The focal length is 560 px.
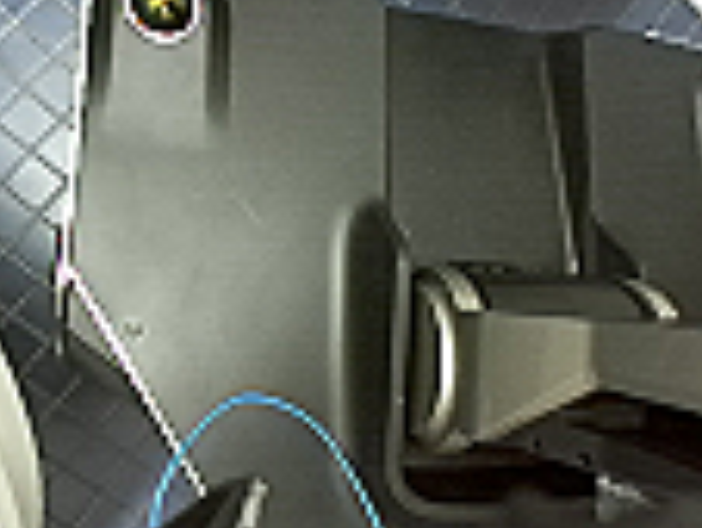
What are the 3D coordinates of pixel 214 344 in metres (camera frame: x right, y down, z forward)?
(-0.094, 0.056, 0.378)

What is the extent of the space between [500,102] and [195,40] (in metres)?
0.28

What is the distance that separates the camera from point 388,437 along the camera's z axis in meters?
0.37

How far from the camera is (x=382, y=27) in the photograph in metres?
0.47

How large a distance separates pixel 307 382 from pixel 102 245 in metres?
0.17

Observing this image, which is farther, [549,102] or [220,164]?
[549,102]

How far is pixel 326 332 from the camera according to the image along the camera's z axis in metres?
0.40

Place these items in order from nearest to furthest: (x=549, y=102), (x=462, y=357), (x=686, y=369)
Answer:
(x=686, y=369) < (x=462, y=357) < (x=549, y=102)

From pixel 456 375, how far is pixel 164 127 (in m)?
0.27

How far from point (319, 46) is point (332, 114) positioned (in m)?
0.06

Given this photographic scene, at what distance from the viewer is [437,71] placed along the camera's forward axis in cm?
52.0

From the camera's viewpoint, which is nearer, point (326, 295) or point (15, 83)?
point (326, 295)

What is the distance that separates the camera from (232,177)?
0.41 metres

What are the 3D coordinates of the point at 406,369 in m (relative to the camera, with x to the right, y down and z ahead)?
(0.038, 0.073, 0.381)

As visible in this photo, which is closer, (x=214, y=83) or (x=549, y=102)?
(x=214, y=83)

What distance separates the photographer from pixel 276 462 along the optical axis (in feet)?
1.24

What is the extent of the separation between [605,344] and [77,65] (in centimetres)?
64.9

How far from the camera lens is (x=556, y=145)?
0.53 meters

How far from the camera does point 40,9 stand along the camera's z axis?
0.64 meters

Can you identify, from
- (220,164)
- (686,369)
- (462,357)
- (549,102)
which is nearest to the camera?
(686,369)

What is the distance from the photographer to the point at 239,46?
16.79 inches

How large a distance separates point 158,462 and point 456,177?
482 mm

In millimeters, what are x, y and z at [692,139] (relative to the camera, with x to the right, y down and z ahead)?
(320, -116, 536)
